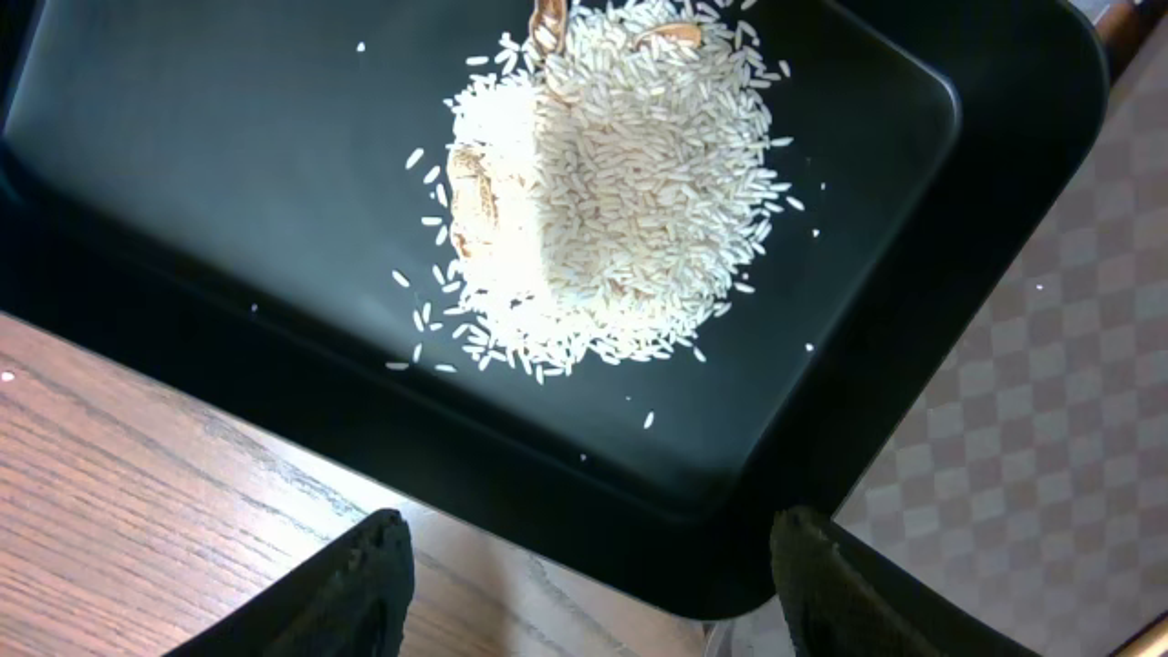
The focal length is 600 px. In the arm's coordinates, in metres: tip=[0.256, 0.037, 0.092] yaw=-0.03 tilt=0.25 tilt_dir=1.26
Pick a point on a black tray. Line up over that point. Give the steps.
Black tray: at (143, 258)
Going straight down, the gripper lands at: (563, 367)
Gap right in the picture ≈ -0.128 m
Gap up in the picture ≈ 0.034 m
Picture right, in the arm's axes = (cos(yaw), sin(yaw)) = (cos(-0.03), sin(-0.03)) = (1.000, -0.030)
Picture up, in the arm's axes = (-sin(yaw), cos(yaw)) = (0.030, 1.000)
Move = gap right × picture right + gap up × picture up = -0.128 × (1.000, -0.030) + 0.034 × (0.030, 1.000) = (-0.127, 0.038) m
Goal = tip + move = (0.256, 0.037) + (-0.127, 0.038) = (0.129, 0.075) m
Length of the move = √((-0.127)² + 0.038²) = 0.133 m
Lined up before the move (within 0.02 m)? 0.133 ≥ 0.02, so no
